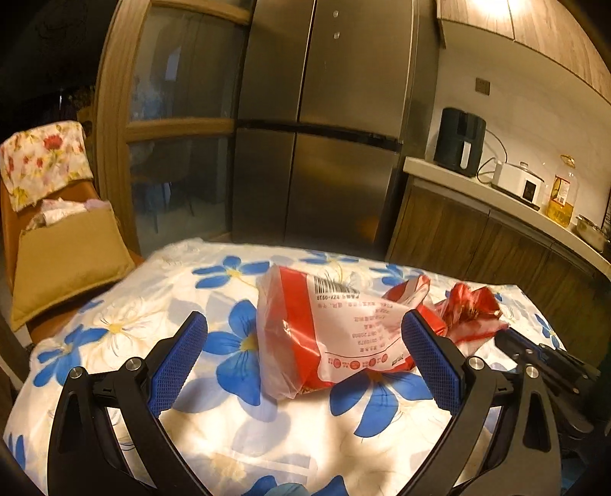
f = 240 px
Query: Check: the spot at <485, 179> nearer than 20in to camera? True or false?
Result: false
Query: need distance the spot at <311, 221> to the spot at <379, 117>
Result: 17.5in
Query: How far do you reckon the spot at <356, 279> is from the spot at <485, 179>?
Result: 43.6in
Query: what depth is the spot at <379, 117> at
Result: 23.5in
Query: Work out which of the spot at <356, 279> and the spot at <311, 221> is closer to the camera.
Result: the spot at <356, 279>
Query: Is it the case that the spot at <188, 102> lies farther from the camera than the spot at <152, 85>? True or false?
Result: true
Query: Can you tell how far the spot at <459, 255> is from the camera?
Result: 28.0in
